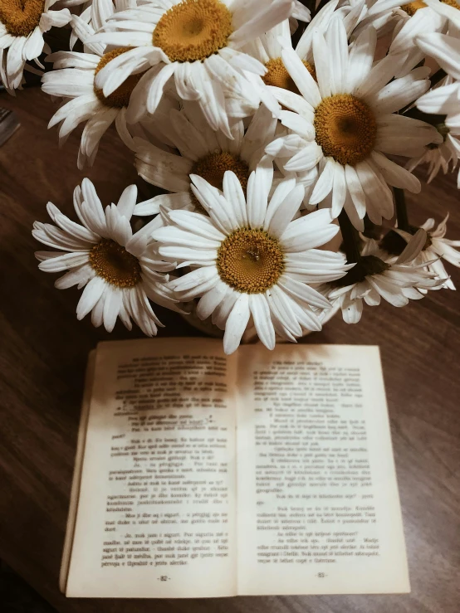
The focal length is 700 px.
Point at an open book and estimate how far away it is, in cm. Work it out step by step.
Position in the image: (232, 473)
Endpoints: (75, 473), (394, 475)
Size in pixels = √((394 - 75)² + (475 - 473)²) = 319 px
Real size ≈ 20.7 cm
Distance from the camera = focal length · real size / size in pixels = 700 · 20.7 / 319 = 45.4 cm
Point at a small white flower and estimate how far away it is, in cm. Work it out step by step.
Position in the image: (354, 124)
Endpoints: (340, 20), (360, 227)
Size in pixels = √((360 - 340)² + (227 - 20)²) = 208 px
Real size ≈ 9.7 cm
Distance from the camera = focal length · real size / size in pixels = 700 · 9.7 / 208 = 32.6 cm
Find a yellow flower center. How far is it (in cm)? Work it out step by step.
Position in the image: (345, 128)
Endpoints: (331, 95), (358, 162)
Size in pixels = √((358 - 331)² + (162 - 95)²) = 72 px
Real size ≈ 3.4 cm
Distance from the camera = focal length · real size / size in pixels = 700 · 3.4 / 72 = 33.1 cm
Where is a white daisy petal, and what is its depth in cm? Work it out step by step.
Position in the image: (236, 323)
Endpoints: (227, 354), (246, 294)
Size in pixels = √((246 - 227)² + (354 - 294)²) = 63 px
Real size ≈ 3.0 cm
Distance from the camera = focal length · real size / size in pixels = 700 · 3.0 / 63 = 33.3 cm
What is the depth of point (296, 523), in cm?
44.6
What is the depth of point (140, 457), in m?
0.46
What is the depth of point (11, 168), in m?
0.55
